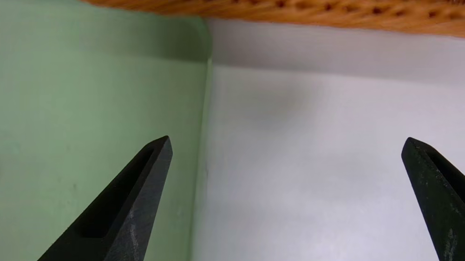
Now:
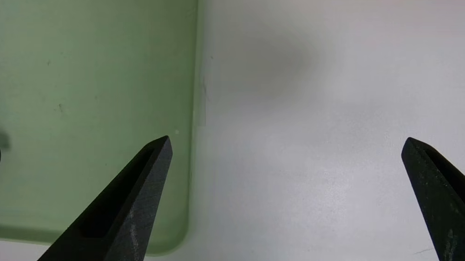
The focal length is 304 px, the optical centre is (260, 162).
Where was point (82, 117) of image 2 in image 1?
[92, 194]
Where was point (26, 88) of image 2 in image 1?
[44, 167]
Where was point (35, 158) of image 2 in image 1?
[43, 231]
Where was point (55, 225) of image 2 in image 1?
out of view
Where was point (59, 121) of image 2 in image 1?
[71, 196]
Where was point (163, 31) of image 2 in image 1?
[172, 119]
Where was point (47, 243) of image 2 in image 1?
out of view
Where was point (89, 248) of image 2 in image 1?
on the gripper
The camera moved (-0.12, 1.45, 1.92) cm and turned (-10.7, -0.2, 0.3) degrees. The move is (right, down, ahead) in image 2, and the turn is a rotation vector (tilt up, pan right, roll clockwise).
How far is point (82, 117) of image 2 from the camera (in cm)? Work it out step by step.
Match in image 1: (92, 194)
Lens distortion: small
Without the rotation = (92, 194) rotated by (10.7, 0.2, -0.3) degrees = (94, 138)
Shift in y = 138 - 117 = 21 px
Pixels from centre = 138 - 162 = -24 px
Depth = (focal length · move down - pixels from centre · move ahead) / shift = (304 · 1.45 - (-24) · 1.92) / 21 = (440.8 - (-46.08)) / 21 = 486.88 / 21 = 23.2 cm
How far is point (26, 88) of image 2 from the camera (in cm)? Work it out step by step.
Match in image 1: (44, 167)
Lens distortion: small
Without the rotation = (44, 167) rotated by (10.7, 0.2, -0.3) degrees = (42, 111)
Shift in y = 111 - 88 = 23 px
Pixels from centre = 111 - 162 = -51 px
Depth = (focal length · move down - pixels from centre · move ahead) / shift = (304 · 1.45 - (-51) · 1.92) / 23 = (440.8 - (-97.92)) / 23 = 538.72 / 23 = 23.4 cm
